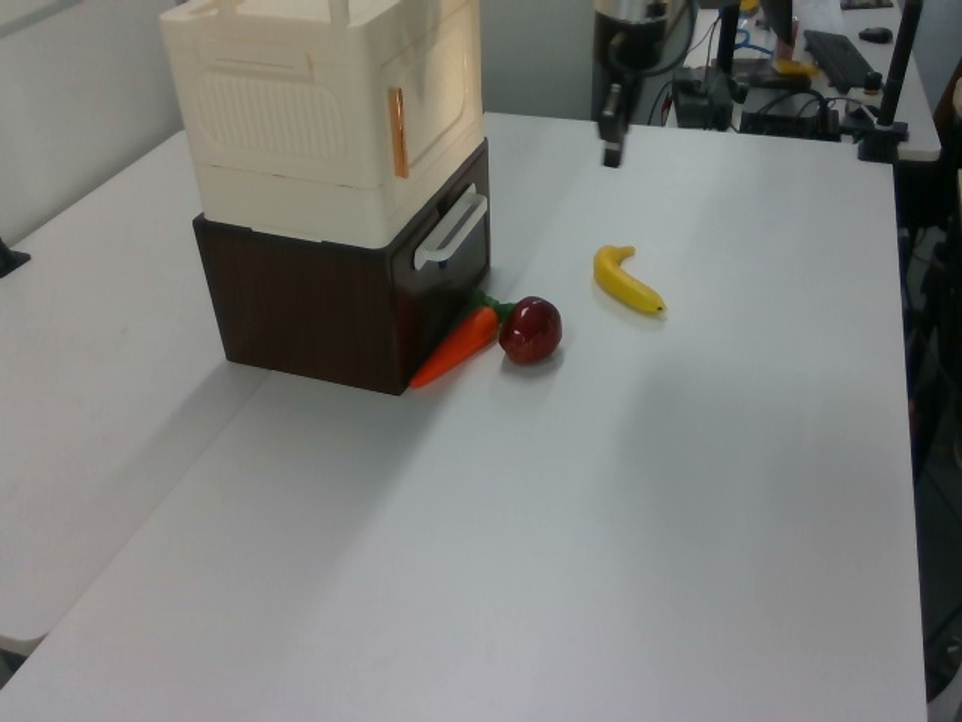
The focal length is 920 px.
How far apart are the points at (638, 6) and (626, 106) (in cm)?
12.2
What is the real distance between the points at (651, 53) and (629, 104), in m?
0.07
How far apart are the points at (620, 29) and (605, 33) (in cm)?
1.8
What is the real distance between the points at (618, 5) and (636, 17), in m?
0.02
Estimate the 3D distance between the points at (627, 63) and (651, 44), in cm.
3.1
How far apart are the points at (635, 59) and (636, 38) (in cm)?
2.3
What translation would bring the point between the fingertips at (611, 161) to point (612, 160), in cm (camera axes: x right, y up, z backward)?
-0.1, -0.2, 1.7
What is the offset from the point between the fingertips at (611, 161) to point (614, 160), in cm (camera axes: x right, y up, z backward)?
0.1, -0.2, 1.8
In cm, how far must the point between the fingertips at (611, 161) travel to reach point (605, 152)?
2.3
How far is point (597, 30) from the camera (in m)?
0.98
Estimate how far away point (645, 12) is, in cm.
93.4
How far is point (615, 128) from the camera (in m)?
1.01
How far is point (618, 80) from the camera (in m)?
0.99
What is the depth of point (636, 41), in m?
0.96
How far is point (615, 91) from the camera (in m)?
1.00
